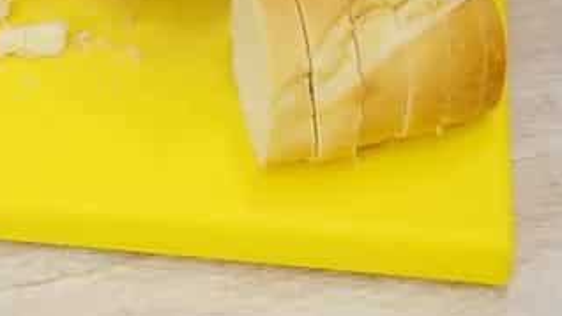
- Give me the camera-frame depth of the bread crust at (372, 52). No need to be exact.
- 99 centimetres from the camera.
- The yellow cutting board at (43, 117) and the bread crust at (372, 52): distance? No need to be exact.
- Around 15 centimetres.
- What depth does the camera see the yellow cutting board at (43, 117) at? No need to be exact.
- Depth: 103 centimetres.
